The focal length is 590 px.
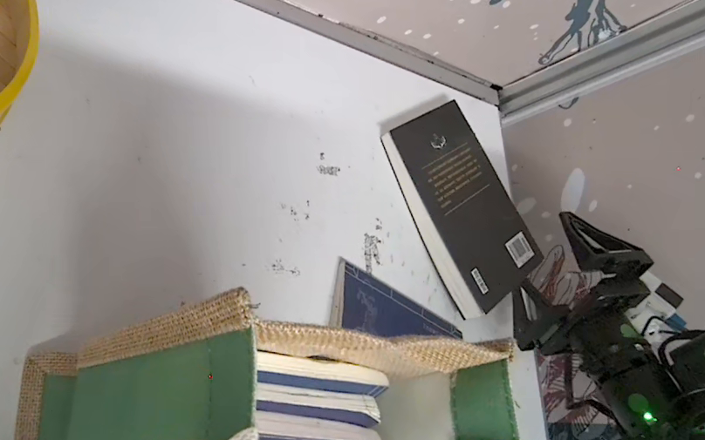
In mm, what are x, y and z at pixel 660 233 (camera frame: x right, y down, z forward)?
(350, 17, 804)

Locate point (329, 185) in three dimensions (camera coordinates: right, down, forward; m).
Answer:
(-0.029, -0.032, 0.598)

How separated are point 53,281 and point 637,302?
545 mm

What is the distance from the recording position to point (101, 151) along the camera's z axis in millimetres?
418

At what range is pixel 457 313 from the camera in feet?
2.32

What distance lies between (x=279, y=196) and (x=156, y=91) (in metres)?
0.14

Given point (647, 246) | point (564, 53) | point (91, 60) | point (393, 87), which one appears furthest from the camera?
point (564, 53)

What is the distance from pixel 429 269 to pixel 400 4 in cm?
28.2

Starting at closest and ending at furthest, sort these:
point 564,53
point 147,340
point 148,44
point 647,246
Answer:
point 147,340 < point 148,44 < point 647,246 < point 564,53

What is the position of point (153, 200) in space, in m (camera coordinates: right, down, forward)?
(-0.159, -0.014, 0.442)

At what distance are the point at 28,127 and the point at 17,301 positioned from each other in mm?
117

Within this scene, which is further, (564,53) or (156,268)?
(564,53)

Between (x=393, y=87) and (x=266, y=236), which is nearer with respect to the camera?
(x=266, y=236)

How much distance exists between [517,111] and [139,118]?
0.64 meters

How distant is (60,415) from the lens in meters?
0.32

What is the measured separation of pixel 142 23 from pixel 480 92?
1.765 ft

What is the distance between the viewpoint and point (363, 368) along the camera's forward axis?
32.9 centimetres

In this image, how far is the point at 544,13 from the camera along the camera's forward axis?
0.78 meters

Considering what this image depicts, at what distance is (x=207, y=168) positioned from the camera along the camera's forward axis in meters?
0.49

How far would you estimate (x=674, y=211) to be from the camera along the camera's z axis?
798 millimetres

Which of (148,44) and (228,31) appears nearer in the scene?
(148,44)

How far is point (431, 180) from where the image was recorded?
700 millimetres

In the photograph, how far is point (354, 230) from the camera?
61.0 centimetres
